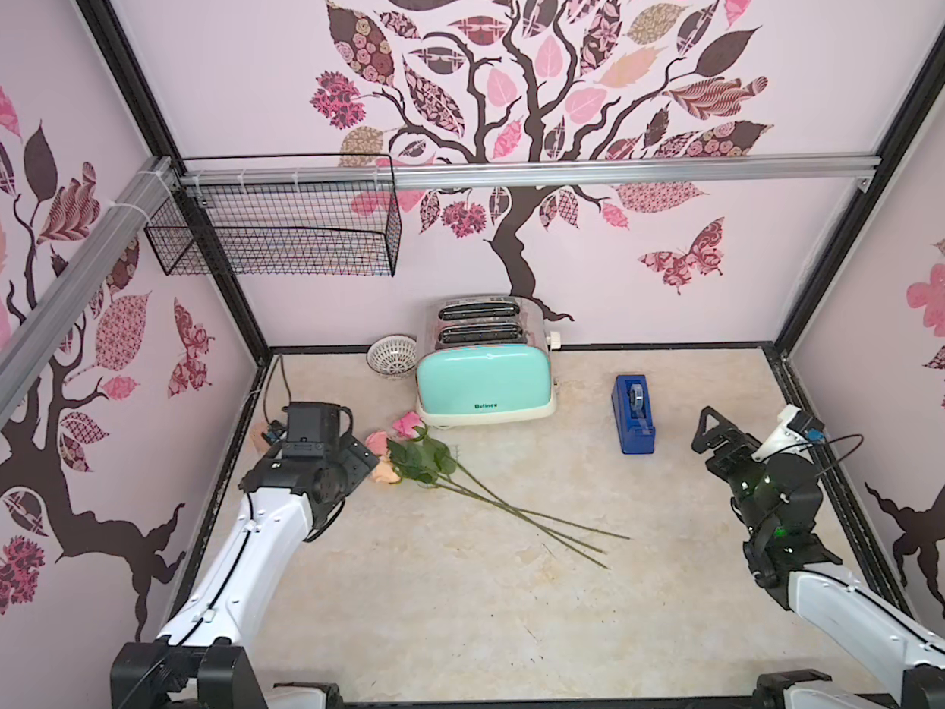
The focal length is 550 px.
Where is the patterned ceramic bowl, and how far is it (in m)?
(391, 354), 1.190 m
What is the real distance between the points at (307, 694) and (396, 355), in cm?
71.6
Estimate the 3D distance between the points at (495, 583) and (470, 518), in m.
0.125
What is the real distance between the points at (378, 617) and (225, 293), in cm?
69.9
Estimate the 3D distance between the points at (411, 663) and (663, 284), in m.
0.874
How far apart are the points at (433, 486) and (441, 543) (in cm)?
10.6
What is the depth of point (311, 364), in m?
1.222
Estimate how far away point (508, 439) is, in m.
1.082
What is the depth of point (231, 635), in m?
0.427
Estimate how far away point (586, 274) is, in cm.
115.5
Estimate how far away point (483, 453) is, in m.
1.052
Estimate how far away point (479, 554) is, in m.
0.929
